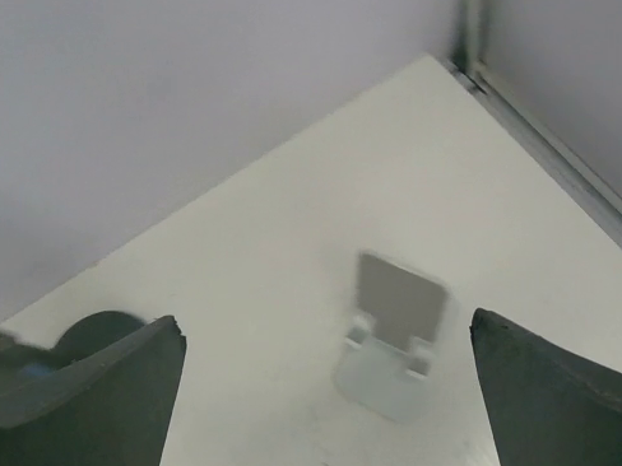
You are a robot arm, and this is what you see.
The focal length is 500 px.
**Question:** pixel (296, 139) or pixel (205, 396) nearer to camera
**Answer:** Pixel (205, 396)

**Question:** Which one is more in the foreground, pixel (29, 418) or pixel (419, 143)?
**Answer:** Pixel (29, 418)

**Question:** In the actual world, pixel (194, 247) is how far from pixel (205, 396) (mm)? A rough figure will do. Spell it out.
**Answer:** One hundred forty-two millimetres

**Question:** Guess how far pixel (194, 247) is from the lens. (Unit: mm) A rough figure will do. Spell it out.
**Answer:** Four hundred eighty millimetres

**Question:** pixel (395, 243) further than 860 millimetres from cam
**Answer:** No

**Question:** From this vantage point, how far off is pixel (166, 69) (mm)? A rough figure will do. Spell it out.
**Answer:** Three hundred eighty-five millimetres

